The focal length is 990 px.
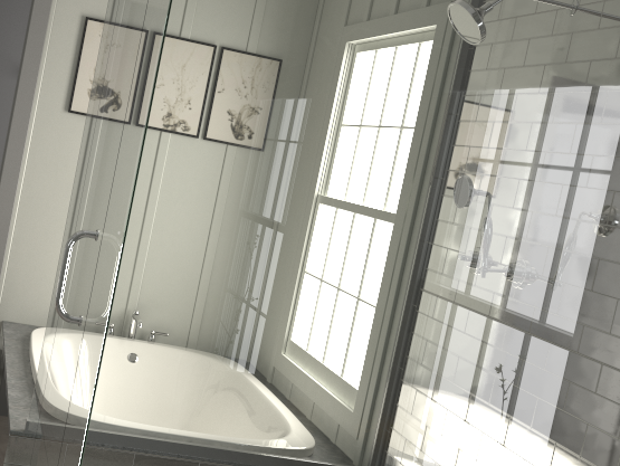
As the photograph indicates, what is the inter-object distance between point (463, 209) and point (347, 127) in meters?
0.30

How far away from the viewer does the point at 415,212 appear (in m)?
2.08

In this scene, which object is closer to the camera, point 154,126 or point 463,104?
point 154,126

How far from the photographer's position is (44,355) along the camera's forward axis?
295 cm

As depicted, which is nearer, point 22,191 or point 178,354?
point 178,354

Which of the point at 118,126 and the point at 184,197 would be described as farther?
the point at 118,126

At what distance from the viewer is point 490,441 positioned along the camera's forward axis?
7.21 ft

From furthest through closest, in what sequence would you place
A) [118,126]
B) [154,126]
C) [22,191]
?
[22,191] > [118,126] > [154,126]

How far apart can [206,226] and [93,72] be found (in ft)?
9.51

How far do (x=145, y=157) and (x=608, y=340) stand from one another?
3.56ft

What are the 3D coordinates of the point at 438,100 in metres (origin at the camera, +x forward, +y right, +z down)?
(2.07, 0.26, -0.27)

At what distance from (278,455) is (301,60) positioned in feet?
2.63

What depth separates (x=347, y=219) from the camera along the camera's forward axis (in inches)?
80.1

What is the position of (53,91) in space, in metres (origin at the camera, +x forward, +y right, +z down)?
(4.58, -1.22, -0.68)

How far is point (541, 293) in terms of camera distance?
7.19 feet

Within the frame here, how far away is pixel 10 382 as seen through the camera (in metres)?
3.59

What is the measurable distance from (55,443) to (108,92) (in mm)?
913

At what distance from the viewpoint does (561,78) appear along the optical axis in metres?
2.15

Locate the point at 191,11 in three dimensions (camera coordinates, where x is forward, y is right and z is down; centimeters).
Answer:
(188, -23, -43)

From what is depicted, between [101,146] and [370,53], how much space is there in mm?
834

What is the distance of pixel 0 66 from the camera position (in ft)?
18.8

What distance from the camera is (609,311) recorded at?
7.38ft

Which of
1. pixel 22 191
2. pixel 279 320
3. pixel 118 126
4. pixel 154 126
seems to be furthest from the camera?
pixel 22 191
